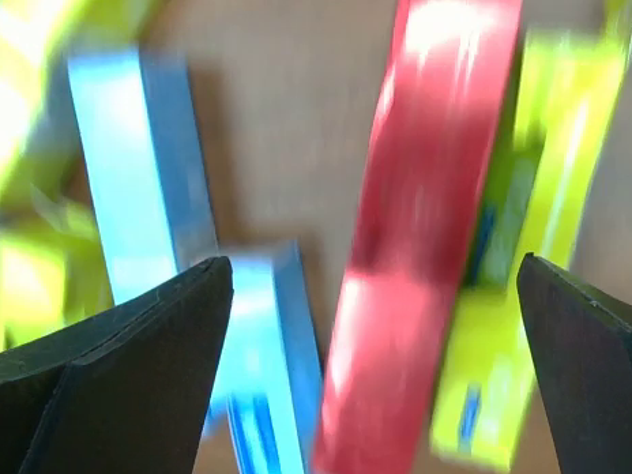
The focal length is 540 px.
In normalised coordinates running from -1 at the left edge to +1 at the right edge, is the red toothpaste's horizontal coordinate negative or positive?
[A] positive [B] negative
[A] positive
If a crop mistakenly cut the red toothpaste out of the photo, which half was removed, right or left?
[A] left [B] right
[B] right
